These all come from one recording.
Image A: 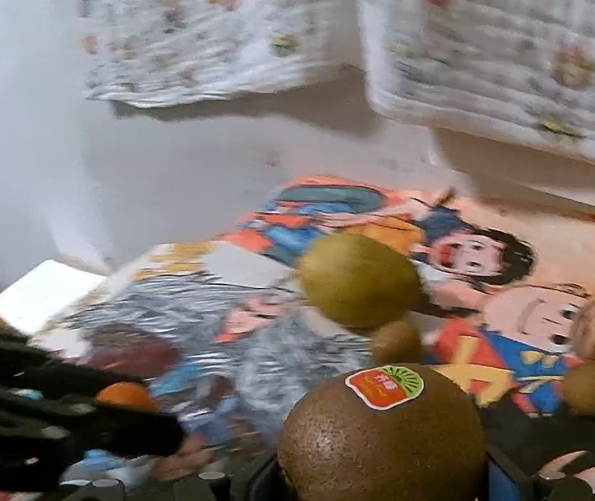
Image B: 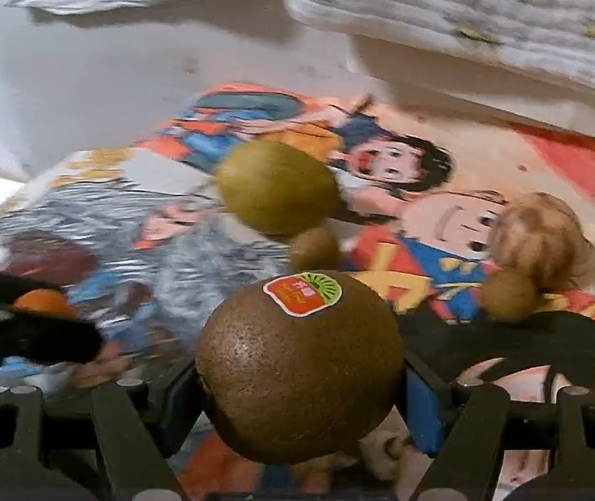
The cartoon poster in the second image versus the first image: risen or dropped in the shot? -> risen
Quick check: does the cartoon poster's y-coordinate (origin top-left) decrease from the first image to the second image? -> yes
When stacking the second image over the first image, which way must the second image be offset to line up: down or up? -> down
